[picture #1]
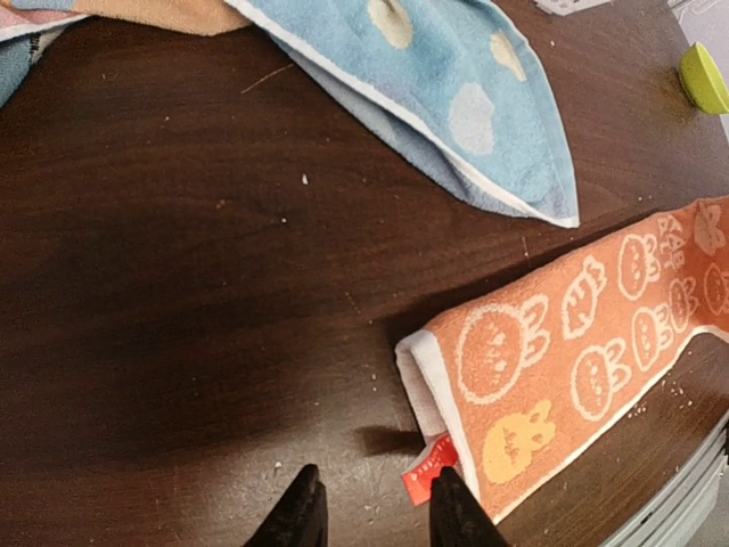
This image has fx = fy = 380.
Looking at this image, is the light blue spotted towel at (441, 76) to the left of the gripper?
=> No.
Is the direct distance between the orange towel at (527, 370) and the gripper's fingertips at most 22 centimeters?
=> Yes.
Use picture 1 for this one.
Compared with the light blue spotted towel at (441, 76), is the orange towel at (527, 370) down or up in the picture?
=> down
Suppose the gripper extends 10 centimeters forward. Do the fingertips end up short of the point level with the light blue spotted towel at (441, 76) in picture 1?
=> Yes.
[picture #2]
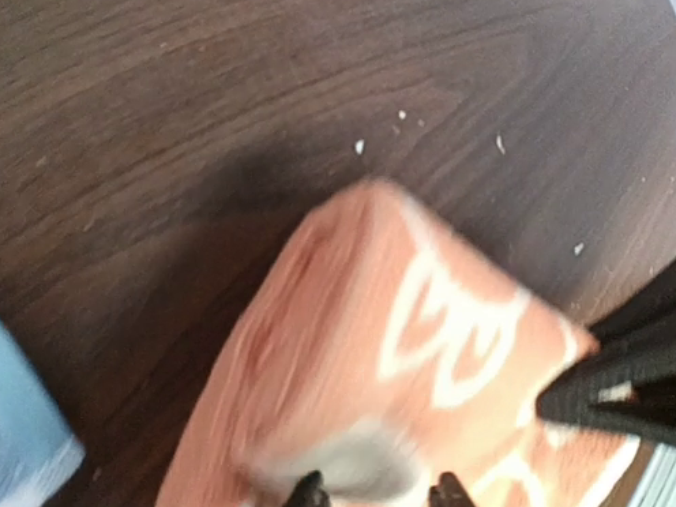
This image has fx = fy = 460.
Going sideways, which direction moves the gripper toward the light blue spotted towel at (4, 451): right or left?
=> left
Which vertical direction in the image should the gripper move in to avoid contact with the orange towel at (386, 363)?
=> down
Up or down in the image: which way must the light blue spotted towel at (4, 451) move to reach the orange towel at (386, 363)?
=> up
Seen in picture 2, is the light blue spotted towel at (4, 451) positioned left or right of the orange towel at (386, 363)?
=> left
